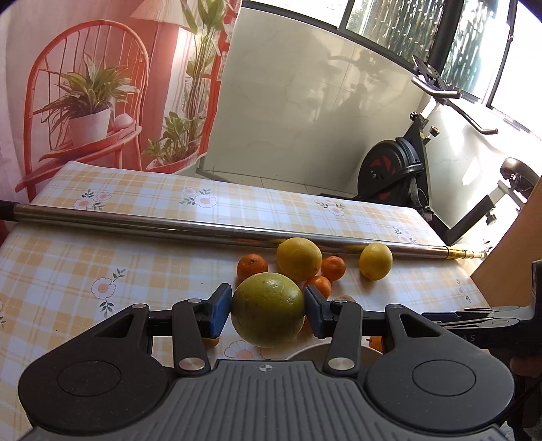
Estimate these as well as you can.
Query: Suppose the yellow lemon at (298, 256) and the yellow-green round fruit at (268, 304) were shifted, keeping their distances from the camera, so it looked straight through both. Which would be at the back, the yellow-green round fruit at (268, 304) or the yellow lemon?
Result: the yellow lemon
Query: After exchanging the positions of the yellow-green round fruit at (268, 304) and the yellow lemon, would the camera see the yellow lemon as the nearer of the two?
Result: yes
